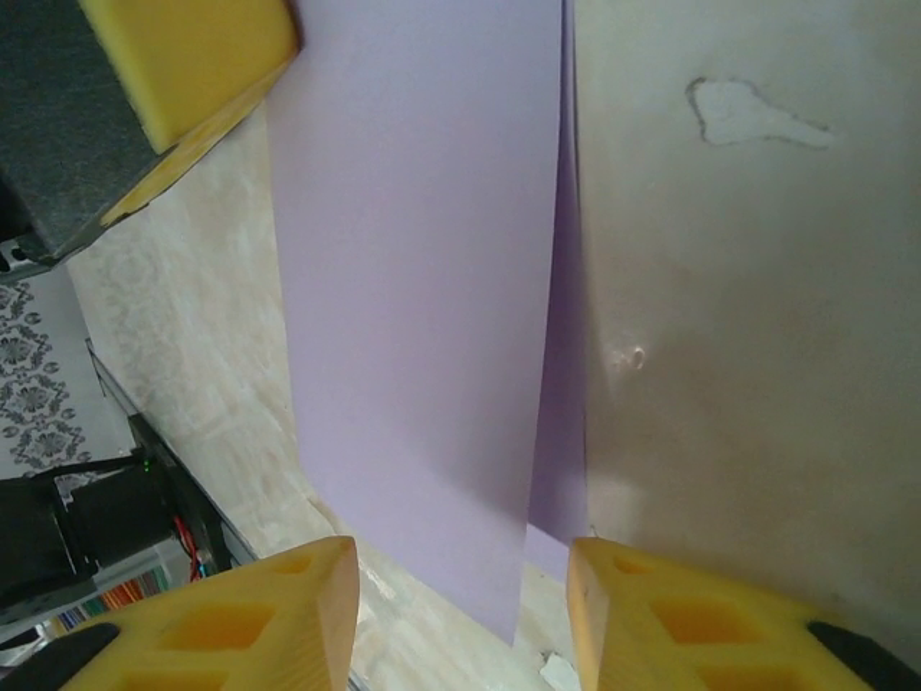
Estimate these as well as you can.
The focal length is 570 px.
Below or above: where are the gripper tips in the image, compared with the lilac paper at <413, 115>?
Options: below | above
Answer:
below
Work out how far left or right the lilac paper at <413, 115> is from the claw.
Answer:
0.9 cm left
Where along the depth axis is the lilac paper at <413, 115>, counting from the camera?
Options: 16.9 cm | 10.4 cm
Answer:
10.4 cm
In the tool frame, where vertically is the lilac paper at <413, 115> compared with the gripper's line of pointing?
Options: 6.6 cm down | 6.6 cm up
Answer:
6.6 cm up
